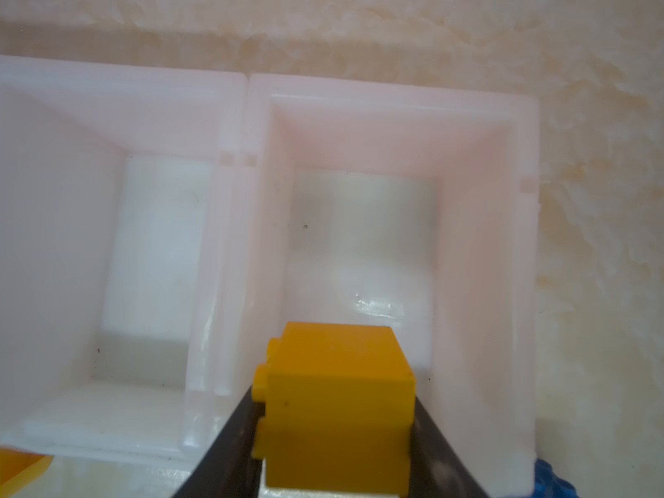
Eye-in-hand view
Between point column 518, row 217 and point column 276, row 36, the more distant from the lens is point column 276, row 36.
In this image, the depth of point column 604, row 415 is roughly 18.0 centimeters.
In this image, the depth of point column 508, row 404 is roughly 10.8 centimeters.
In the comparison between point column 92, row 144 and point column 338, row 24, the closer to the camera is point column 92, row 144.
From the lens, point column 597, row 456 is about 17.9 centimeters away.
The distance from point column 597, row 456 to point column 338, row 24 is 31.6 centimeters.
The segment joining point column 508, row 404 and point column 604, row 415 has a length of 13.3 centimeters.
